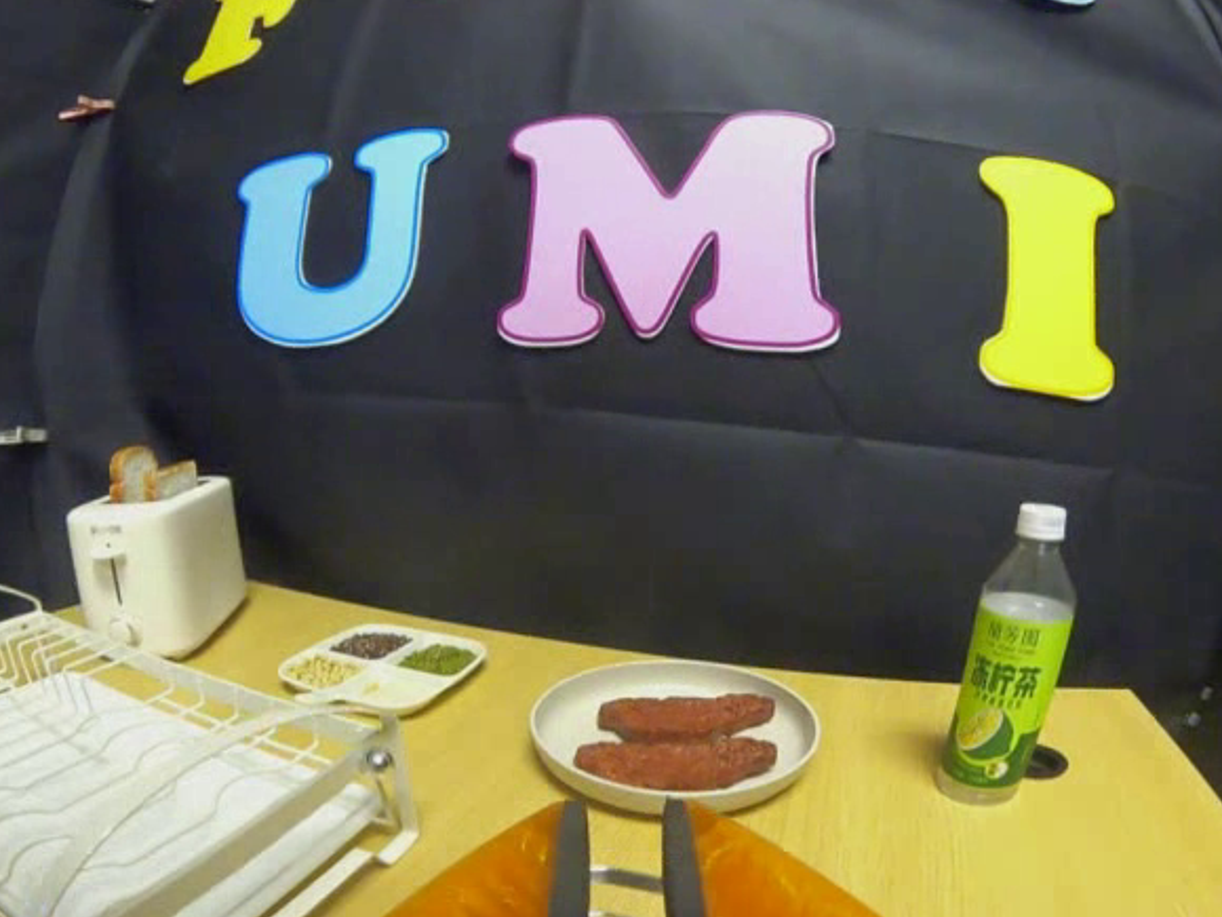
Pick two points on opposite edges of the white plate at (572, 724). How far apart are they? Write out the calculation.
True size ≈ 19.4 cm
Edges: (531, 736), (816, 736)
Size in pixels = 816 − 531 = 285 px
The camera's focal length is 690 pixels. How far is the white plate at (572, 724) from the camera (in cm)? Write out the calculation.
Depth = focal length × true size ÷ size in pixels = 690 × 19.4 ÷ 285 = 47.0 cm
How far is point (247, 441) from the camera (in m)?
0.772
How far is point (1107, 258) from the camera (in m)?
0.549
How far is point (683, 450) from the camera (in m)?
0.666
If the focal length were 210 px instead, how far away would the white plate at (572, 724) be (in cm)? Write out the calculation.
Depth = focal length × true size ÷ size in pixels = 210 × 19.4 ÷ 285 = 14.3 cm
